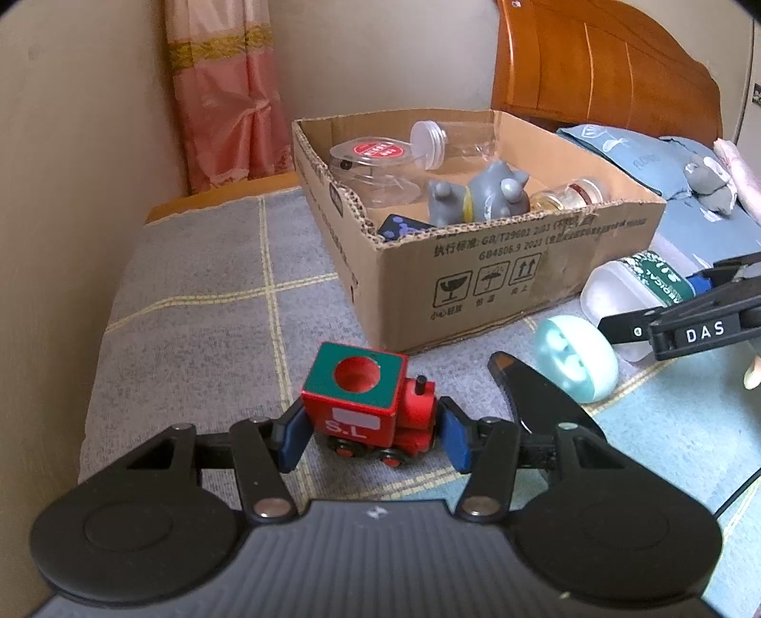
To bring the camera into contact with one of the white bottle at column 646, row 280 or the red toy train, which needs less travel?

the red toy train

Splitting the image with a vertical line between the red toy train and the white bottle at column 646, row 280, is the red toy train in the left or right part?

left

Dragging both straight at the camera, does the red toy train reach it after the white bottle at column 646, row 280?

no

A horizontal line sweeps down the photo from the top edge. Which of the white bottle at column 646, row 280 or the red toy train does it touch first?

the white bottle

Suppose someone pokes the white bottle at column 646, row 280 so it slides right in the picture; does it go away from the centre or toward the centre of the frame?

away from the centre

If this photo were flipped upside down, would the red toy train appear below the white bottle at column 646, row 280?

no

